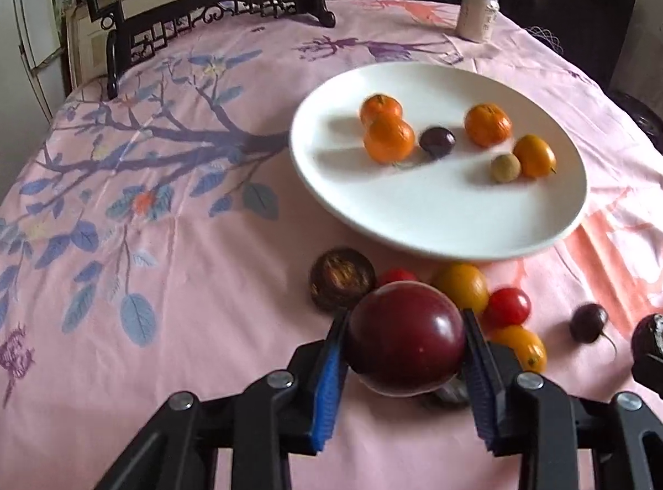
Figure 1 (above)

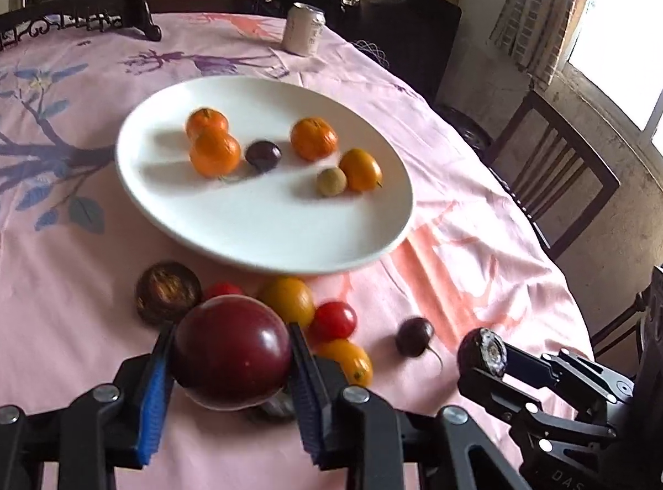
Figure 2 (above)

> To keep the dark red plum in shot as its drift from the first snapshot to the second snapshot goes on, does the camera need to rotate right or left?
Left
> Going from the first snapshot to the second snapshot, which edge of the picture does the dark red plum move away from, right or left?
Right
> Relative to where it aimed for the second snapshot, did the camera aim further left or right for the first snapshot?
Left
